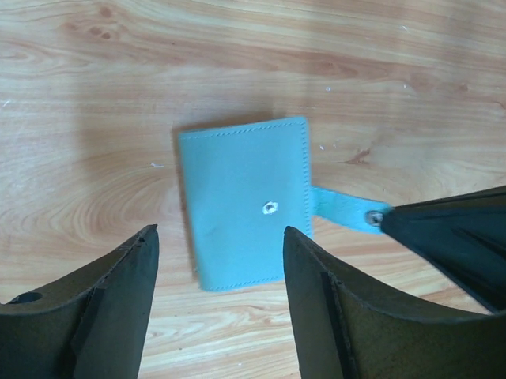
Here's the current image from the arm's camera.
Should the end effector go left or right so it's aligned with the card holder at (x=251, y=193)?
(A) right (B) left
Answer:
A
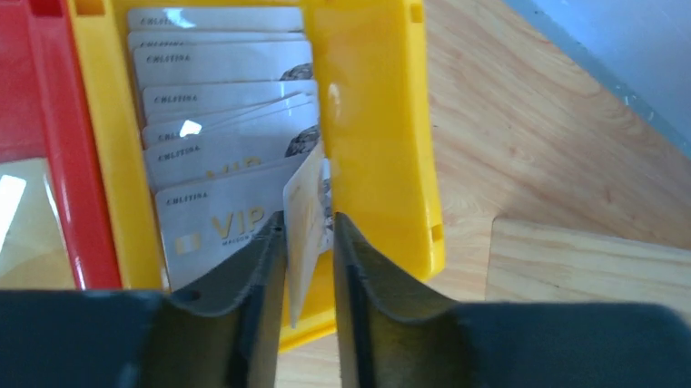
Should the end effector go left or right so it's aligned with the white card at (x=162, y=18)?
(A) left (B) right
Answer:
A
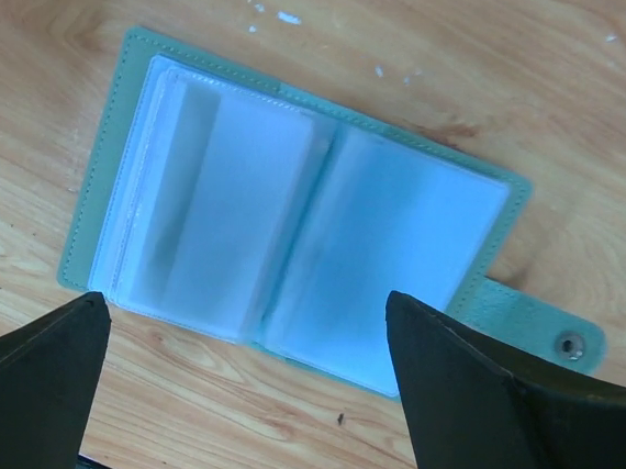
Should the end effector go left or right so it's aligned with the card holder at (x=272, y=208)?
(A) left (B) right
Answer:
B
